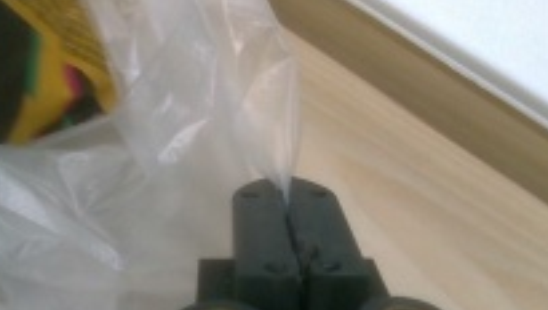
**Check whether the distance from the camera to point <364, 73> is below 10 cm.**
No.

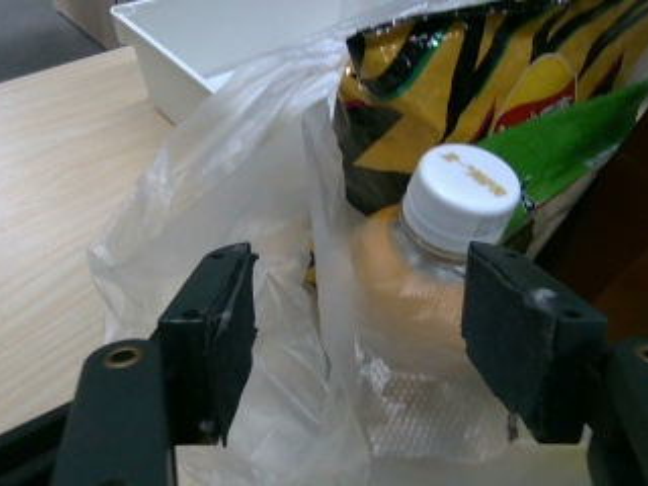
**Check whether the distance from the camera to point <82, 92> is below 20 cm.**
No.

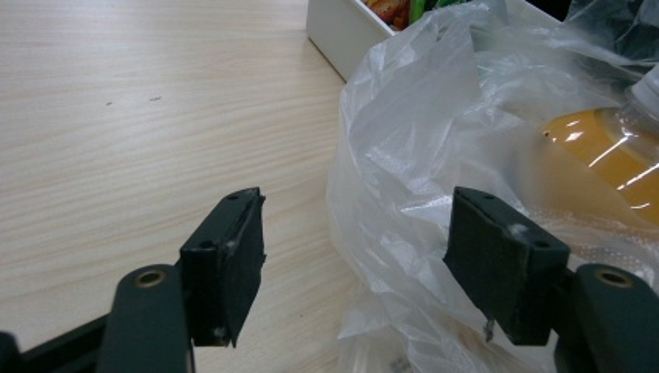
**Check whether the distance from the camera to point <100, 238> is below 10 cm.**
No.

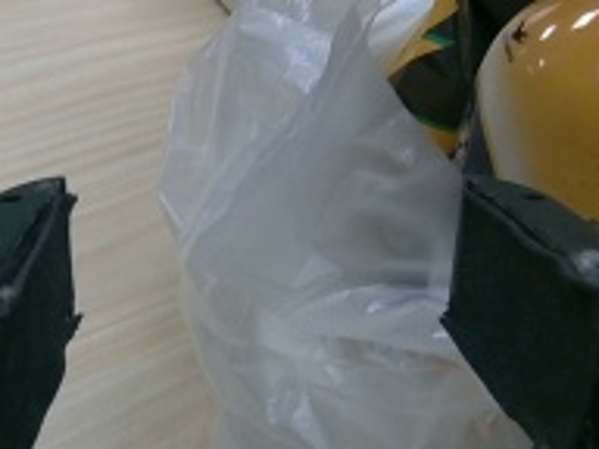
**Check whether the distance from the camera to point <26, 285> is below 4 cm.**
No.

